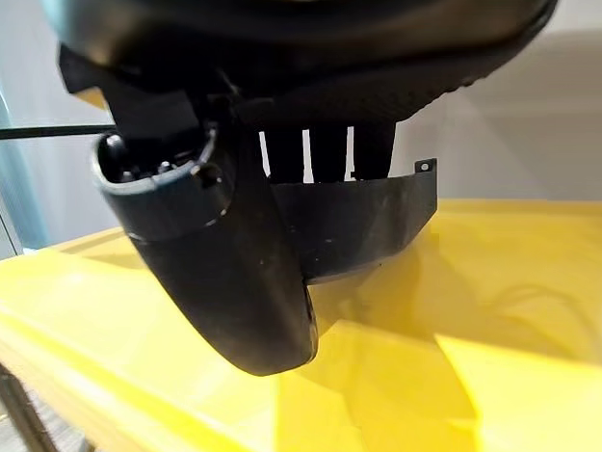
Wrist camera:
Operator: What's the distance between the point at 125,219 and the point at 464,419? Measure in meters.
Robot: Just about 0.139 m.
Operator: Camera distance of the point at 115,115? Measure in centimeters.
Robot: I'd say 6.0 cm.
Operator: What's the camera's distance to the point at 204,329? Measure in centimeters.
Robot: About 7.5 cm from the camera.
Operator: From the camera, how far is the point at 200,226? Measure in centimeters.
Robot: The point at 200,226 sits about 6.0 cm away.
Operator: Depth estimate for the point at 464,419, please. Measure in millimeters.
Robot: Somewhere near 113 mm.
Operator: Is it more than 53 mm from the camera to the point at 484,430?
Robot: Yes
